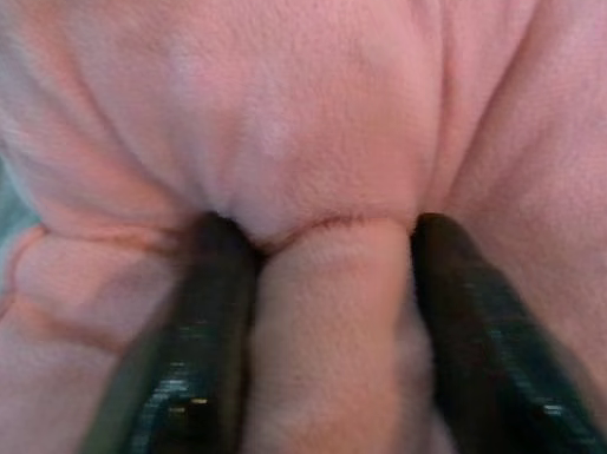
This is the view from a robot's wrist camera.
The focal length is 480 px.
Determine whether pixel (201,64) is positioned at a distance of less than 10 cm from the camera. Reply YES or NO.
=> YES
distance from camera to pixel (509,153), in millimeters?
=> Close to 90 mm.
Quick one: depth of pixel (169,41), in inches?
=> 2.8 in from the camera.
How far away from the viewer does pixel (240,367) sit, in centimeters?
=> Close to 6.6 cm.
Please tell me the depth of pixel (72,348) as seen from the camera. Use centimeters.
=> 9.2 cm, roughly.
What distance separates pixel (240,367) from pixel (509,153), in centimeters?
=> Around 6.3 cm.
